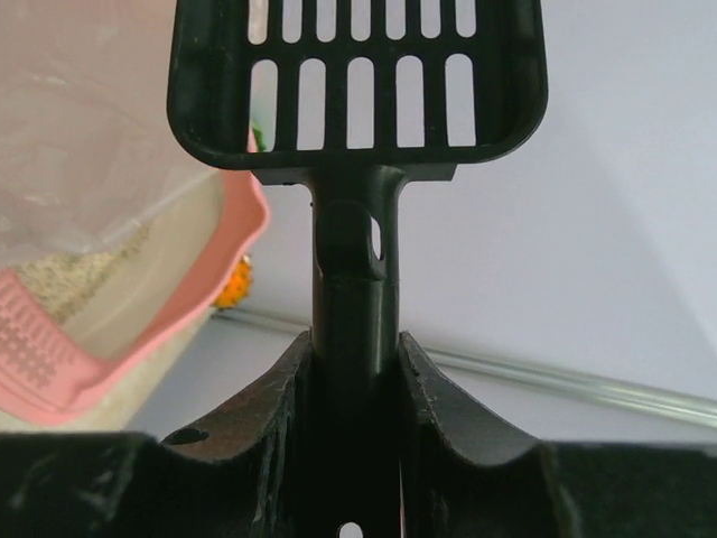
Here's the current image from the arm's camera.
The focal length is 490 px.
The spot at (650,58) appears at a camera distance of 20.0 in.
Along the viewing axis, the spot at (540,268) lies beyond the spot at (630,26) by 8.1 in.
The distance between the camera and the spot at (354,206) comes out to 4.5 in.
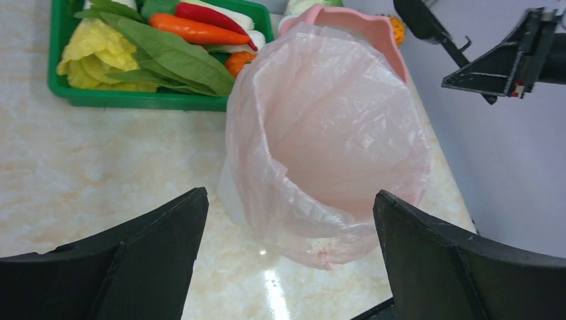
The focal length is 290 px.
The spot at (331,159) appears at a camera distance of 15.8 in.
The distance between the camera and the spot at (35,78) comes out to 17.3 in.
